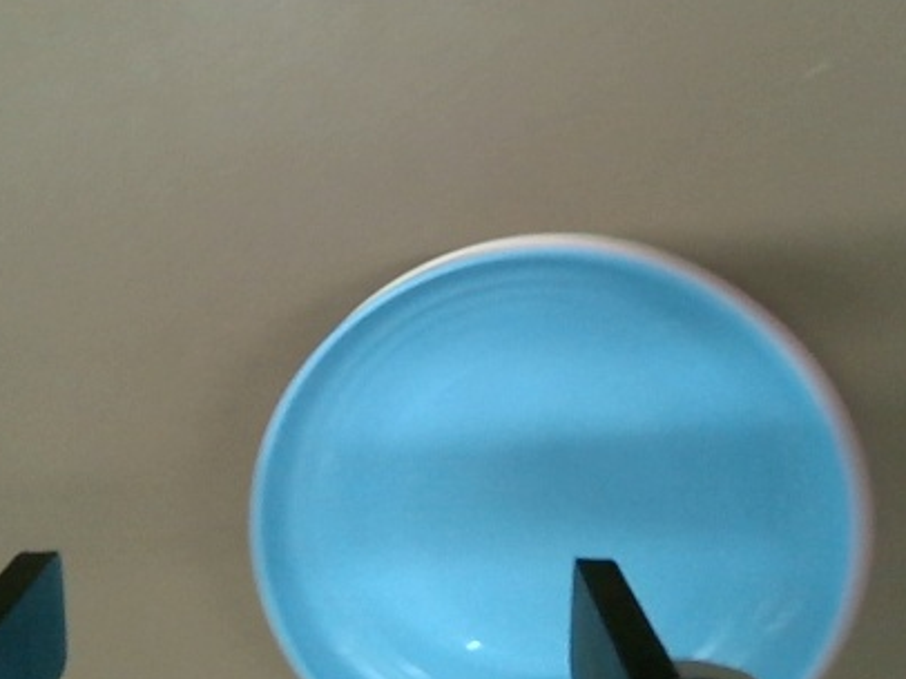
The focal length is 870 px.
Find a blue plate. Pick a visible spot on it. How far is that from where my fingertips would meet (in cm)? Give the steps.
Where the fingertips would meet: pixel (325, 579), depth ~ 16.4 cm
Blue plate: pixel (543, 400), depth ~ 31.0 cm
Forward = object depth - fingertip depth = 31.0 - 16.4 = 14.6 cm
Right of the fingertips ~ 6.8 cm
Down from the fingertips ~ -1.1 cm
Straight-line distance = sqrt(forward**2 + right**2 + down**2) = sqrt(14.6**2 + 6.8**2 + (-1.1)**2) = 16.1 cm
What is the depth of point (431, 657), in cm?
33.2
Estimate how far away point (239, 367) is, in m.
0.34
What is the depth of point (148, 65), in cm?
32.4
